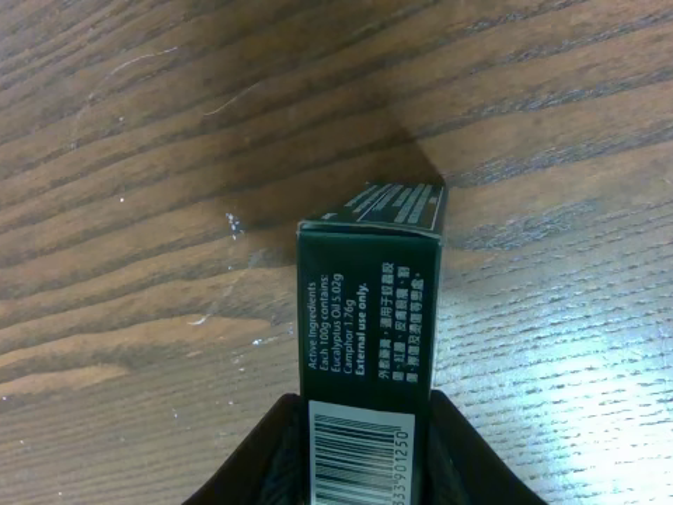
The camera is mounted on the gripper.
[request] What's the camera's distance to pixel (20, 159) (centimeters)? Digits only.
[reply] 15.7
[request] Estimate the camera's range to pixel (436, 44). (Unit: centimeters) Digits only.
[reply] 12.0
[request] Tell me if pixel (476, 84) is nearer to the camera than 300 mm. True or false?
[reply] true
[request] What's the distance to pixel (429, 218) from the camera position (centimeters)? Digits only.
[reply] 8.1
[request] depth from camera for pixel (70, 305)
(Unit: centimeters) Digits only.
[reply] 16.7
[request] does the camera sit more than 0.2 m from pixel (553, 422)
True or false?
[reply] false
